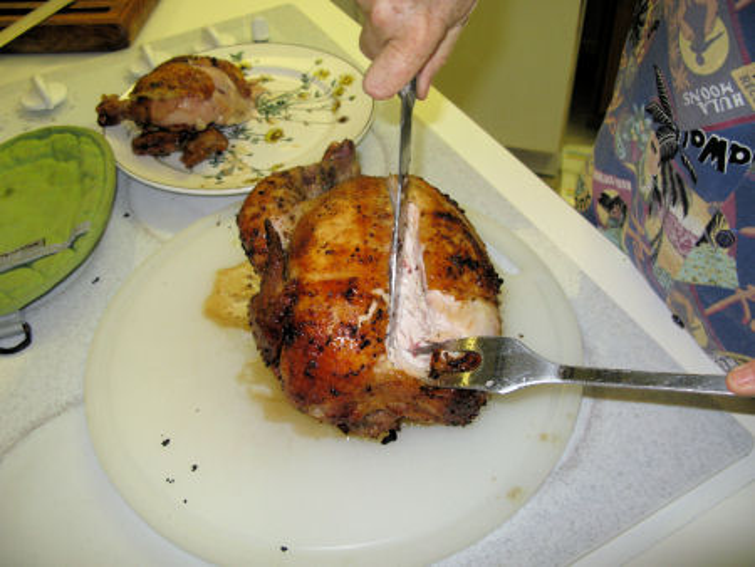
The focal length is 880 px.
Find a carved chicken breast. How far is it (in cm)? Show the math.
Pixel: (353, 301)
Edge pixels: (296, 190), (426, 421)
Apparent size = sqrt((426 - 296)**2 + (421 - 190)**2) = 265 px
Real size ~ 19.4 cm
Depth = focal length * real size / apparent size = 880 * 19.4 / 265 = 64.4 cm
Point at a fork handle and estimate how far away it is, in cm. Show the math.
Pixel: (646, 379)
Edge pixels: (559, 373), (732, 393)
Apparent size = sqrt((732 - 559)**2 + (393 - 373)**2) = 174 px
Real size ~ 10.9 cm
Depth = focal length * real size / apparent size = 880 * 10.9 / 174 = 55.1 cm
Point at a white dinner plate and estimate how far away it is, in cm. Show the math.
Pixel: (279, 121)
Edge pixels: (138, 178), (359, 78)
Apparent size = sqrt((359 - 138)**2 + (178 - 78)**2) = 243 px
Real size ~ 26.3 cm
Depth = focal length * real size / apparent size = 880 * 26.3 / 243 = 95.2 cm
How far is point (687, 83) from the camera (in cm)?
69.1
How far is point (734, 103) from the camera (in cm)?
65.1
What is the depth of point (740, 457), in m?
0.66
